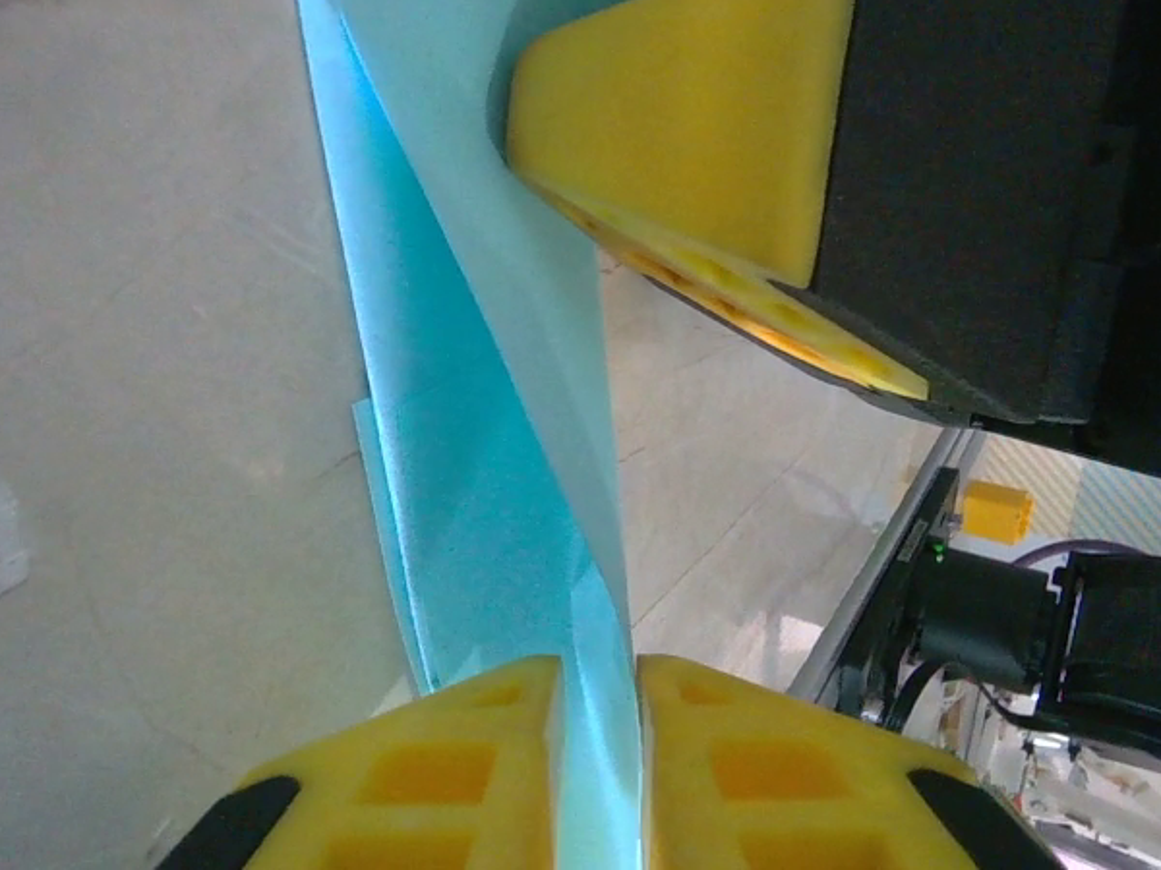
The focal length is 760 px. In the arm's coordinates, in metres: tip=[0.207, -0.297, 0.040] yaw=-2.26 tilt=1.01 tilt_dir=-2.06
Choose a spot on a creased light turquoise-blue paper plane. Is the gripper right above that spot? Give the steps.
Creased light turquoise-blue paper plane: at (484, 430)
Spot straight below the gripper: (460, 640)
Gap right in the picture ≈ 0.006 m
Gap up in the picture ≈ 0.029 m
Picture right, in the arm's axes = (cos(yaw), sin(yaw)) = (cos(-2.26), sin(-2.26)) = (-0.636, -0.772)
Picture up, in the arm's axes = (-sin(yaw), cos(yaw)) = (0.772, -0.636)
Move = gap right * picture right + gap up * picture up = 0.006 * (-0.636, -0.772) + 0.029 * (0.772, -0.636) = (0.019, -0.023) m
Goal = tip + move = (0.207, -0.297) + (0.019, -0.023) = (0.226, -0.320) m
Distance to move = sqrt(0.019^2 + (-0.023)^2) = 0.030 m
Lined up (within 0.02 m)? 0.030 >= 0.02, so no
